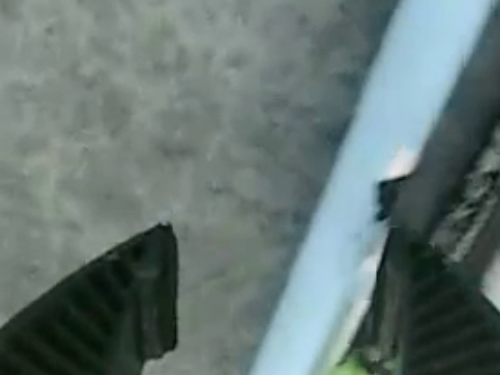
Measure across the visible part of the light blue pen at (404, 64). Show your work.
True span ≈ 1.1 cm
Opposite edges: (378, 52), (452, 87)
Apparent span = √((452 − 378)² + (87 − 52)²) = 82 px
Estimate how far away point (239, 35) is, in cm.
12.4
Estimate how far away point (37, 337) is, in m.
0.102
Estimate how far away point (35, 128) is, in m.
0.133
